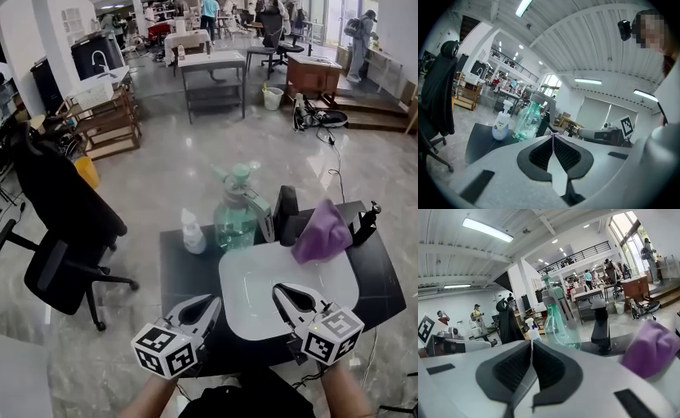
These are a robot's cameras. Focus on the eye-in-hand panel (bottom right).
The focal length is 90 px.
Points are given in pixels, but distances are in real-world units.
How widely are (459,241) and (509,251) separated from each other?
1.633 metres

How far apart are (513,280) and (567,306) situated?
3.720 metres

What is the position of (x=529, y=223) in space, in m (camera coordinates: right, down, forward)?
(-0.366, -2.159, 1.353)

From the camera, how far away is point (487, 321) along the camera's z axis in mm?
4121

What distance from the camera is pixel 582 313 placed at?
2.488 meters

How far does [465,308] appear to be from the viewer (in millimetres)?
3216

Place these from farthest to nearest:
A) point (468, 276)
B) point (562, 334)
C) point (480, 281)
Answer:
point (480, 281) > point (468, 276) > point (562, 334)

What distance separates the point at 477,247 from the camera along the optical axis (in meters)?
1.376

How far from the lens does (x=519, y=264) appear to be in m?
2.616

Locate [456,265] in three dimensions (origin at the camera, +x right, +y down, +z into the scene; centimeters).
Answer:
(-293.7, -143.4, 151.9)

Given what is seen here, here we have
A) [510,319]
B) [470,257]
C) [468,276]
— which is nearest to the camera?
[510,319]

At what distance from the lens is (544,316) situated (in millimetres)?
2876

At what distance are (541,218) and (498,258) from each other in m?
1.838

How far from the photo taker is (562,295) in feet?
0.709

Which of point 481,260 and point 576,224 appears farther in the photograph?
point 481,260

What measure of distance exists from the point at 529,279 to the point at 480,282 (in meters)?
2.834

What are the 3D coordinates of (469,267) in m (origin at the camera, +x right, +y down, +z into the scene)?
(-2.784, -1.579, 1.974)

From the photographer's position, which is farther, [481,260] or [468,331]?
[468,331]

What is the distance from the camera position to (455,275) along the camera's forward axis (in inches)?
74.18

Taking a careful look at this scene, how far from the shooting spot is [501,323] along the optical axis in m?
1.093

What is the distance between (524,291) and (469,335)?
12.309 ft

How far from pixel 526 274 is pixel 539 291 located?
2.496 feet

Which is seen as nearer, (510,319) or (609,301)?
(510,319)
